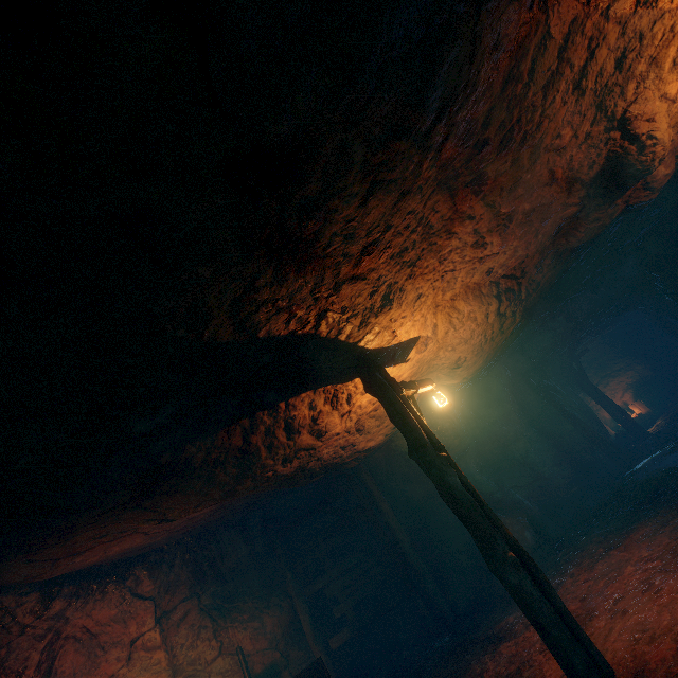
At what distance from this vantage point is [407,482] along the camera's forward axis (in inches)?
452

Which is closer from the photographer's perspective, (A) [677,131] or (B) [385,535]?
(A) [677,131]

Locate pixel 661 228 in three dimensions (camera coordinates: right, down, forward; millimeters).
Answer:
(10006, -3434, 10516)

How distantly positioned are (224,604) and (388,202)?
1200cm

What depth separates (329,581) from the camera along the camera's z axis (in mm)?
9766

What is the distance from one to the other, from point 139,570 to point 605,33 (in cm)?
1326

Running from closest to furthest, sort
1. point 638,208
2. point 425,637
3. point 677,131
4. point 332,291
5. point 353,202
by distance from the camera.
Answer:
point 353,202 < point 332,291 < point 677,131 < point 638,208 < point 425,637

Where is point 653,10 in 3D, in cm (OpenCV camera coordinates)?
(383, -401, 413)

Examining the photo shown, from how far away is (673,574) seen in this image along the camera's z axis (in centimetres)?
454

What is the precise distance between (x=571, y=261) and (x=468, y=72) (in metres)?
6.51

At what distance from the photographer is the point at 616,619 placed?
15.0 feet

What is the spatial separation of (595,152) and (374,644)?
44.2ft

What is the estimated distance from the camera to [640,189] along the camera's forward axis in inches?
265

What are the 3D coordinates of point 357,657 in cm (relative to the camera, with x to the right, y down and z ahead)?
(54, 921, 980)

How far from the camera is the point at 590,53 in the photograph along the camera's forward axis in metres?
4.25

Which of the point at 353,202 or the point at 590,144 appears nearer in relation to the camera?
the point at 353,202

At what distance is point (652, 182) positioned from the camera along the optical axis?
662cm

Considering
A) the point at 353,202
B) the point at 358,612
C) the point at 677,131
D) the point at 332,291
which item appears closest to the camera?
the point at 353,202

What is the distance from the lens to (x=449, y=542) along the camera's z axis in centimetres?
976

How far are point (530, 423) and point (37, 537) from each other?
574 inches

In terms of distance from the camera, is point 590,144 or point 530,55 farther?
point 590,144

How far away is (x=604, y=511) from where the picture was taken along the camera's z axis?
912 centimetres

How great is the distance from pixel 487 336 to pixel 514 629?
5828 millimetres
